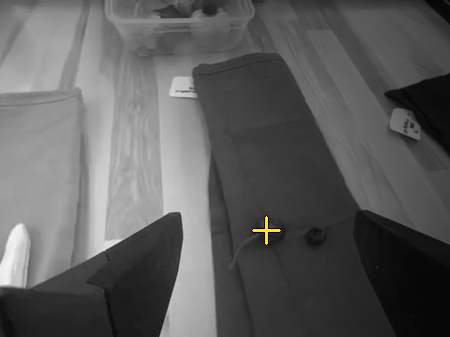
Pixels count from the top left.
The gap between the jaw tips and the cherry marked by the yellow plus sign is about 0.127 m.
